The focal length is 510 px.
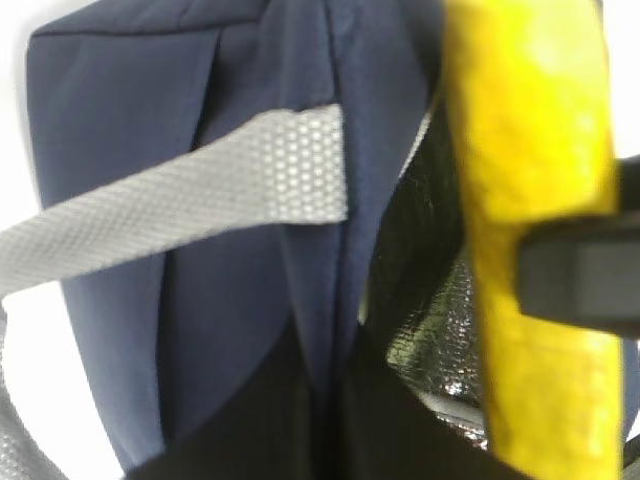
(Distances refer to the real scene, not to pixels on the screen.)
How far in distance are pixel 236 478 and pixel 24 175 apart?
25.0 cm

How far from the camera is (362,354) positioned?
95mm

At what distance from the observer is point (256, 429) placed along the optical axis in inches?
2.77

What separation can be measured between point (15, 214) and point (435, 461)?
258mm

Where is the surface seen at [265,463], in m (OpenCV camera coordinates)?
(-0.006, 0.026, 0.061)

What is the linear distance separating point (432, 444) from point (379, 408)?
0.45 inches

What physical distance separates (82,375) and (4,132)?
0.429 ft

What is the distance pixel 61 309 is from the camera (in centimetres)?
27.2

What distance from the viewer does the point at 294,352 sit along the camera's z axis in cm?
9.5

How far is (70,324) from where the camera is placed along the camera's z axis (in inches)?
10.64

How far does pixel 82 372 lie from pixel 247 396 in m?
0.234

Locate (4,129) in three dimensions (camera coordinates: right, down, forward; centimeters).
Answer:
(-15.5, -5.4, 25.2)

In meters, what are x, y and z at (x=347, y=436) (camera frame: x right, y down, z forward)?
(0.004, 0.028, 0.075)

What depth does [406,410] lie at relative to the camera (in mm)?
78

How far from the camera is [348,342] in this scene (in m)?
0.097

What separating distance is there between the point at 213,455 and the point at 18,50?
262mm

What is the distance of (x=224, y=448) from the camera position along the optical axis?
0.213ft

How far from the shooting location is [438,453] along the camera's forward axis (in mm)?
66
